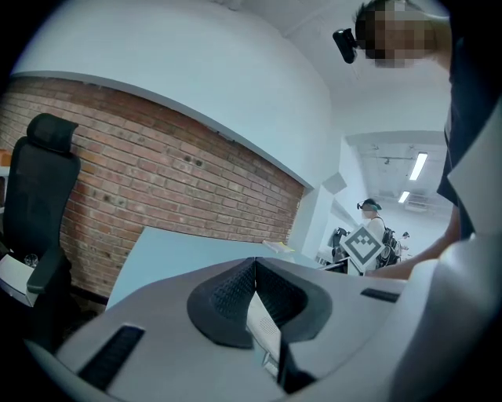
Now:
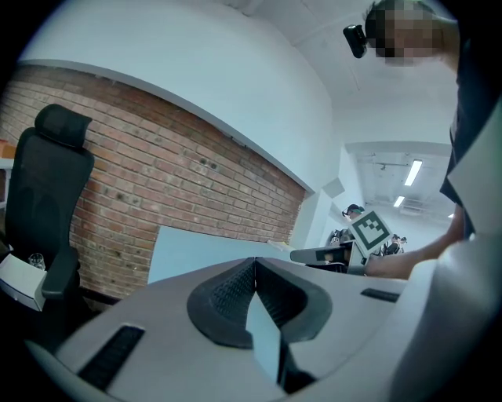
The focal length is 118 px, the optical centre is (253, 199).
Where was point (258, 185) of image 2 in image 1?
[250, 182]
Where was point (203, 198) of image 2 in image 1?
[189, 197]
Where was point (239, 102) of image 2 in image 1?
[223, 94]
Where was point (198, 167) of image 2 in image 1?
[182, 165]
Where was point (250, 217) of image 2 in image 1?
[242, 217]
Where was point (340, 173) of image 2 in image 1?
[340, 167]
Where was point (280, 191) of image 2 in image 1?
[275, 188]
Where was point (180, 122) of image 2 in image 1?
[162, 120]
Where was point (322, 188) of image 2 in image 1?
[322, 184]
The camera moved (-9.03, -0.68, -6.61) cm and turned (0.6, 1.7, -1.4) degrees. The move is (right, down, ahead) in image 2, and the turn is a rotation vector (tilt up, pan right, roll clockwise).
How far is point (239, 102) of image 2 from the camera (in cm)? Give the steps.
In image 1: (223, 94)
Lens distortion: too large to triangulate
Estimated depth ≈ 61.3 cm
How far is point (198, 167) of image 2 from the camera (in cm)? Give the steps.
In image 1: (182, 165)
Lens distortion: too large to triangulate
Estimated depth ≈ 67.8 cm
